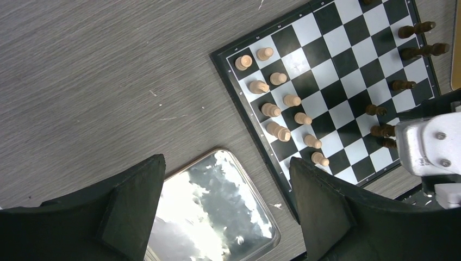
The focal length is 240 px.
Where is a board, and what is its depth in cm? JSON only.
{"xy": [333, 40], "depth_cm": 31.2}
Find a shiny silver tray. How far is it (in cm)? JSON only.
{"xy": [215, 225], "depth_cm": 35.0}
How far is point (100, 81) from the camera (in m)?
0.293
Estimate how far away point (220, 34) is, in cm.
30.5
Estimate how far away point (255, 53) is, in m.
0.300
